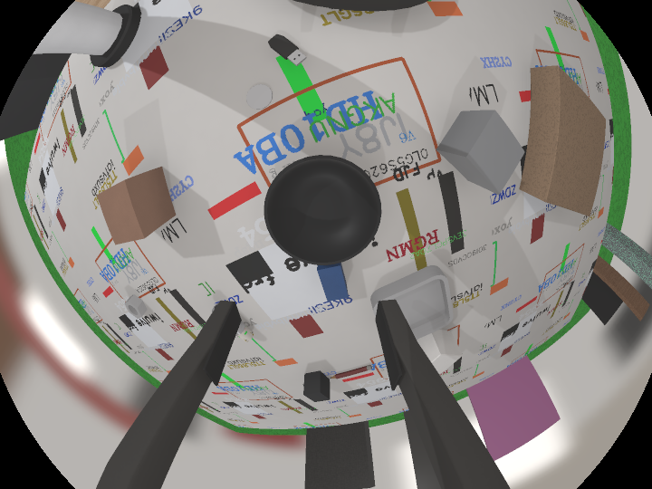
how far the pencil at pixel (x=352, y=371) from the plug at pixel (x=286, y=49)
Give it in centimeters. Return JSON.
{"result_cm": 47.0}
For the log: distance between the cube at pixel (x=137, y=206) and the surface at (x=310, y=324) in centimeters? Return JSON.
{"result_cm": 26.1}
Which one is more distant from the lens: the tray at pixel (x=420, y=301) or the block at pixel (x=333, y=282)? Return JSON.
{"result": "tray"}
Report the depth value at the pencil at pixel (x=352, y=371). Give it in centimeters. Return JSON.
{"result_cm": 35.6}
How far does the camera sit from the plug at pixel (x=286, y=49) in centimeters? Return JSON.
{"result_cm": 13.3}
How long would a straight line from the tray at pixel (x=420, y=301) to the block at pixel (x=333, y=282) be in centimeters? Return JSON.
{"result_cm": 13.6}
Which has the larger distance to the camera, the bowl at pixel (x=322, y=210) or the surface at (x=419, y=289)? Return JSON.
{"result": "surface at (x=419, y=289)"}
